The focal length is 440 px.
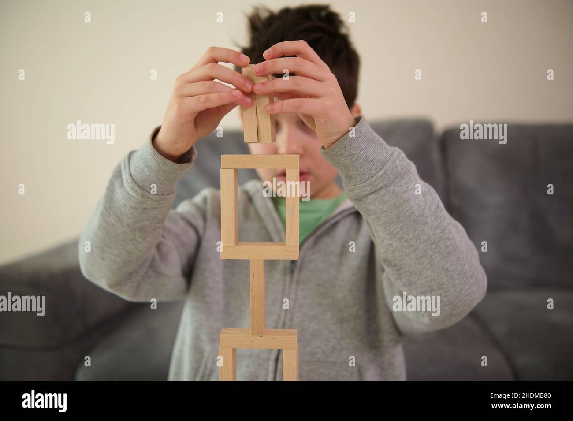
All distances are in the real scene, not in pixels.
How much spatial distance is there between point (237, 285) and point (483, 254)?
36.8 inches

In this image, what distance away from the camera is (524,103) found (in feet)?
5.31

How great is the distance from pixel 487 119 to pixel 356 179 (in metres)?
1.34

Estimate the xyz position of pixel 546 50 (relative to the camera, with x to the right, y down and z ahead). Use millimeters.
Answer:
(924, -570, 1553)

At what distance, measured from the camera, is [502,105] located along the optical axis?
1.61 m

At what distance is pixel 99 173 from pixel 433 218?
4.08ft

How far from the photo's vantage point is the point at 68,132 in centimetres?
145

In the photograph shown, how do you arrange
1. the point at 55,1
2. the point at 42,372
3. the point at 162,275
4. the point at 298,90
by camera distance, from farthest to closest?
the point at 55,1 > the point at 42,372 > the point at 162,275 > the point at 298,90

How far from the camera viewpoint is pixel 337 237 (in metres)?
0.79

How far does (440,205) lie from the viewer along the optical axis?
532mm

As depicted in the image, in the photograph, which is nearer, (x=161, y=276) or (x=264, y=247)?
(x=264, y=247)

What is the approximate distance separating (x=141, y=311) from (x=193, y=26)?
826 millimetres

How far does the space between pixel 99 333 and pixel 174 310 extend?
0.22 meters

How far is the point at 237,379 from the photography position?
0.75 metres

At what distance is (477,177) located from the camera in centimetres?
144

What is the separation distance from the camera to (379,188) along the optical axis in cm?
49

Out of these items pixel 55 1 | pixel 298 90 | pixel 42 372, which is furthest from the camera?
pixel 55 1

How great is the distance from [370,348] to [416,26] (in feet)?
3.79

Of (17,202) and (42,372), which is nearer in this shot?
(42,372)

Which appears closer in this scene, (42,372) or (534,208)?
(42,372)

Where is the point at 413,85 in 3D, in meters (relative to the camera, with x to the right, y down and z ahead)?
(0.45, -0.45, 1.57)

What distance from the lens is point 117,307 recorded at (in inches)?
47.4

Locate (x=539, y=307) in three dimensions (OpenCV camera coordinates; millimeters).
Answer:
(711, 271, 1228)
